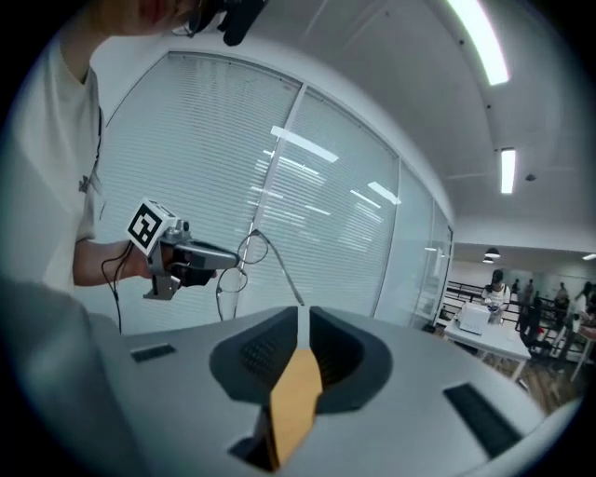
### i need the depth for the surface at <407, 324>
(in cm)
About 155.0 cm.

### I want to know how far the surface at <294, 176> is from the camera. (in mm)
Roughly 722 mm.

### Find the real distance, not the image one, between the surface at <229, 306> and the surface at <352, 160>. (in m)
My estimate is 1.176 m.

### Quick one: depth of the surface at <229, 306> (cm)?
That's 62.1 cm.

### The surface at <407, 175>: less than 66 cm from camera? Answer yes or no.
No

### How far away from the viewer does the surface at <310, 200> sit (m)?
It's about 0.771 m away.

